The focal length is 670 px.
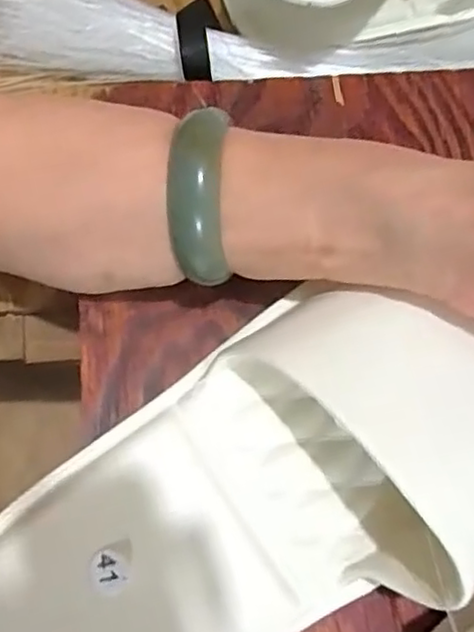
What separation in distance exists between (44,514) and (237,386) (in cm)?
8.7

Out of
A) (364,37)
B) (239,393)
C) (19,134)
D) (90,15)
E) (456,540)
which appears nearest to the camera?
(456,540)

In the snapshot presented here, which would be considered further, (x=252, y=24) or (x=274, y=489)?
(x=252, y=24)

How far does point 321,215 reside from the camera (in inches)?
8.84

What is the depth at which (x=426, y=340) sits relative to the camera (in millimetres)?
236

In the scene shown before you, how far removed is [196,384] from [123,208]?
0.251 ft

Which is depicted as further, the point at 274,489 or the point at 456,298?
the point at 274,489

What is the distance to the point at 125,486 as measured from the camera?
0.802 ft

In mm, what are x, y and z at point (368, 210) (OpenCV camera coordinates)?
(41, -34, 218)

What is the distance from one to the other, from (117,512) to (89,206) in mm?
111

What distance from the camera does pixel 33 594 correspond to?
230mm

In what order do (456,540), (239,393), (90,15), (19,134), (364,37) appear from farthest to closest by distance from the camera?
(364,37)
(90,15)
(239,393)
(19,134)
(456,540)

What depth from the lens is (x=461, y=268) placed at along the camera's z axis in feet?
0.705

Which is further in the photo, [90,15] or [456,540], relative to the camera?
[90,15]

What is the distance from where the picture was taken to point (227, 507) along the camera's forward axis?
25.0 cm

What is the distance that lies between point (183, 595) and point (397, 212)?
0.147 metres

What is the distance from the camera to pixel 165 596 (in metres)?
0.234

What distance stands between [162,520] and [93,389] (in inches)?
2.36

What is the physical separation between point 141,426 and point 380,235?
11.5 centimetres

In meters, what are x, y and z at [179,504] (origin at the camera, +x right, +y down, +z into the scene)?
(-0.022, 0.068, 0.245)

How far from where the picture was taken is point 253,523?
0.250m

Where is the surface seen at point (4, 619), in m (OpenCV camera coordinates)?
(-0.081, 0.104, 0.227)

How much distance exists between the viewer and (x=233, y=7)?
39.9 centimetres
